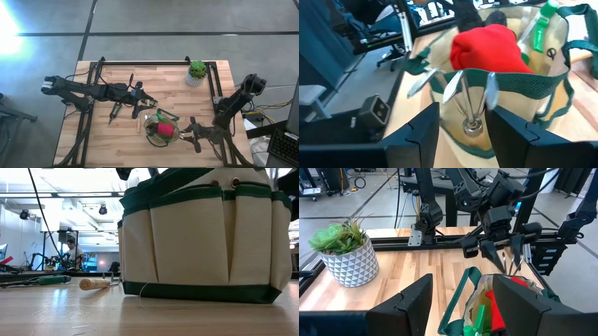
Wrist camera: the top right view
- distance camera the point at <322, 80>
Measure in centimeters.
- approximately 216.2 cm
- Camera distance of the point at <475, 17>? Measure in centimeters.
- approximately 21.0 cm
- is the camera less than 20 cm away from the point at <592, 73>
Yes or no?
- no
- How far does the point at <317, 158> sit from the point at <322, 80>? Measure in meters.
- approximately 2.688 m
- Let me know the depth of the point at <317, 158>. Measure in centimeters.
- approximately 3.6 cm
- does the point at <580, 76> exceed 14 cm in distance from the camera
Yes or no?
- yes
